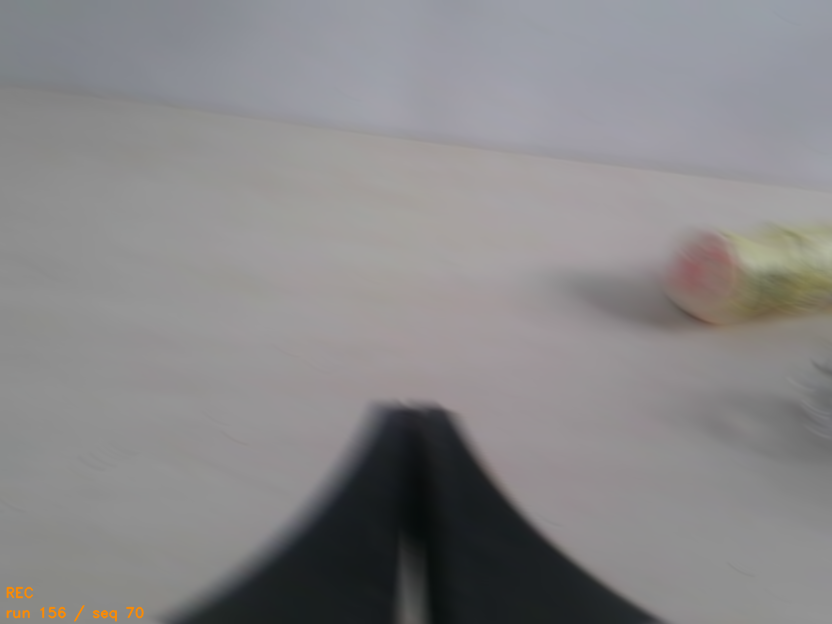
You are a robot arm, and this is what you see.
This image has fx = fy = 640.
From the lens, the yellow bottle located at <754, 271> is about 43.3 centimeters away.
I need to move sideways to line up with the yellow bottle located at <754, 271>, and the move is 22.7 centimeters right.
